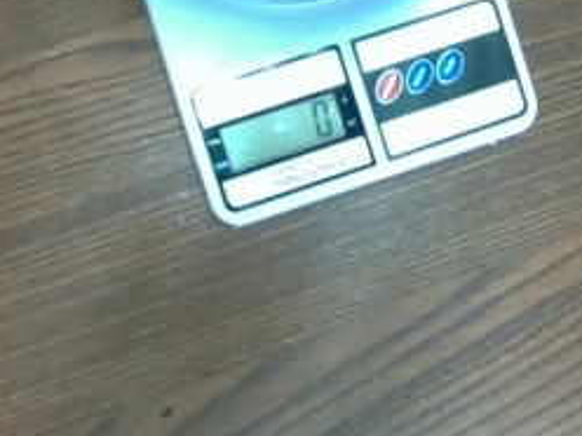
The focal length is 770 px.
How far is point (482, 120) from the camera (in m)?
0.341
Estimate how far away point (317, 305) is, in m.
0.342
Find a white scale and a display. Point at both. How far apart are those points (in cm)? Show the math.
White scale: at (350, 85), depth: about 33.5 cm
Display: at (299, 127), depth: about 33.3 cm
Offset across the image: about 2.9 cm
Depth offset = 33.5 - 33.3 = 0.2 cm
Straight-line distance = sqrt(offset across the image^2 + depth offset^2) = sqrt(2.9^2 + 0.2^2) = 2.9 cm
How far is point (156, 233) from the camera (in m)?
0.341
